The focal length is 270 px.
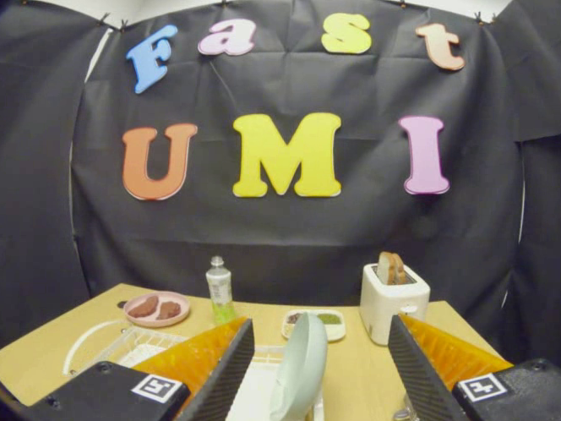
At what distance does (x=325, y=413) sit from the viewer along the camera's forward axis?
0.304 metres

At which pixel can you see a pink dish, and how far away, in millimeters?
[156,308], 672 millimeters

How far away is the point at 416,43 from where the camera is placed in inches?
30.18

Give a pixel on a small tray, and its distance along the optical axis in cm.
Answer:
(335,331), 57.9 cm

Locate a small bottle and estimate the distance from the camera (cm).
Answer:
(219,291), 62.3 cm

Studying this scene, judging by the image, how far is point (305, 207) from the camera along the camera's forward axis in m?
0.848

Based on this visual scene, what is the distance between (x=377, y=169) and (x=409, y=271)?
39.7 cm

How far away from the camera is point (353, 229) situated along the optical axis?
0.821 m

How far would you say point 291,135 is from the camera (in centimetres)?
84.4

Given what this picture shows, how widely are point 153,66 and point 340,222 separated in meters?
0.996

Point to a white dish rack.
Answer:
(258,411)

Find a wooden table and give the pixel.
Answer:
(367,419)

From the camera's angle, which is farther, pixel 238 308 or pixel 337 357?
pixel 238 308

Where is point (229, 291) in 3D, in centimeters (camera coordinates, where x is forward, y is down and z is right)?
(64.5, 22.7, -13.3)

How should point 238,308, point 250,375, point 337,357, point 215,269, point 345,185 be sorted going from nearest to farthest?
1. point 250,375
2. point 337,357
3. point 215,269
4. point 238,308
5. point 345,185

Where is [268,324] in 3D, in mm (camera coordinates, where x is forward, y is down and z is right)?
(660, 340, -42)

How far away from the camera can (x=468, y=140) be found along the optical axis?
764mm

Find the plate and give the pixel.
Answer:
(300, 367)

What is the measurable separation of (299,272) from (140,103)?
91.8cm

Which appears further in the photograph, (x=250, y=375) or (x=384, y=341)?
(x=384, y=341)

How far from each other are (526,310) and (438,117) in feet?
2.823

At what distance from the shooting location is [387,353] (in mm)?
480

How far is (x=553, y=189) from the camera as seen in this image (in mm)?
518
